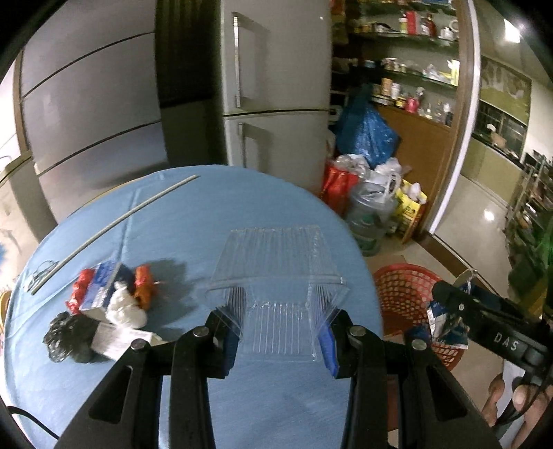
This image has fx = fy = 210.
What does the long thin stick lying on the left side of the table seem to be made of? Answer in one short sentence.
It seems to be made of wood.
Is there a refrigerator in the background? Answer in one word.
Yes
Quick one: depth of the spot at (301, 377)? Roughly is fine.
~7 inches
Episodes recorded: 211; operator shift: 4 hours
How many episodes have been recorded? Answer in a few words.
211 episodes
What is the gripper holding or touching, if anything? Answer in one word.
Nothing
Distance from camera: which is greater, the spot at (441, 145) or the spot at (106, 219)?
the spot at (441, 145)
